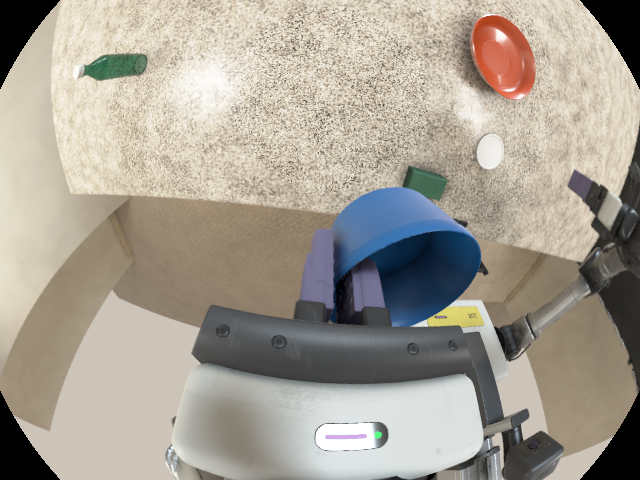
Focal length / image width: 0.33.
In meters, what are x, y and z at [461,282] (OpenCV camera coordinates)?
(0.098, 0.030, 0.124)

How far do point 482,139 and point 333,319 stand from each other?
57.8 cm

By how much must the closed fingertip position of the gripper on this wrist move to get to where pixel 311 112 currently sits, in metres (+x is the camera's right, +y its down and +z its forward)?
(-0.028, -0.291, 0.282)

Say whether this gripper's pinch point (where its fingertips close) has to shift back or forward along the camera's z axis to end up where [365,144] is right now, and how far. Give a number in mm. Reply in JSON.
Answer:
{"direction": "forward", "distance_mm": 322}

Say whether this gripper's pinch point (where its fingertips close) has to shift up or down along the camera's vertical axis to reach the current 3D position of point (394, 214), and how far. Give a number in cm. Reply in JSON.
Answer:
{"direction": "up", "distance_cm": 2.1}

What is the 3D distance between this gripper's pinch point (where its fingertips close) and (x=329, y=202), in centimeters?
43.7

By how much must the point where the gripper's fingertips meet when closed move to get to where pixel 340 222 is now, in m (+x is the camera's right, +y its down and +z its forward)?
(0.003, -0.020, -0.006)

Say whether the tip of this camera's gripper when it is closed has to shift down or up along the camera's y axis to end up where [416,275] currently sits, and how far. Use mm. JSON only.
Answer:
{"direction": "down", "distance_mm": 20}

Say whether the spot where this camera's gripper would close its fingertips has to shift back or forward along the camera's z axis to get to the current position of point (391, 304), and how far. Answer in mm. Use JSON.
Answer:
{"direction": "forward", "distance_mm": 27}

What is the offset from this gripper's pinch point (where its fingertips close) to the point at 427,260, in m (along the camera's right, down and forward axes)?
(0.078, 0.007, 0.026)

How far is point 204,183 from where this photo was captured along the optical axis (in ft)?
1.731

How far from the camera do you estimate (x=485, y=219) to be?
0.547 metres

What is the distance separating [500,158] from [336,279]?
63.8 centimetres

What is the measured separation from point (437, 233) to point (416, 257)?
31 mm

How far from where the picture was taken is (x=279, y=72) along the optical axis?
1.164 ft

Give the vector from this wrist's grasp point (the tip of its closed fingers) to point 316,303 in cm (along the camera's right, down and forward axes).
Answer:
(-1.0, 1.4, -5.4)

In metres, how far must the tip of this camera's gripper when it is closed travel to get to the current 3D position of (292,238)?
1.720

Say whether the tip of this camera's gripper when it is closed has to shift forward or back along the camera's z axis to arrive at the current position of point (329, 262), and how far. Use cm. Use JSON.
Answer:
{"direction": "back", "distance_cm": 3.3}

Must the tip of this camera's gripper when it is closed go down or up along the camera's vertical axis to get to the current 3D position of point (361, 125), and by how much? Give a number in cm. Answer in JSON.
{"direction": "up", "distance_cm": 26.7}

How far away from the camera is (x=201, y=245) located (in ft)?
6.387
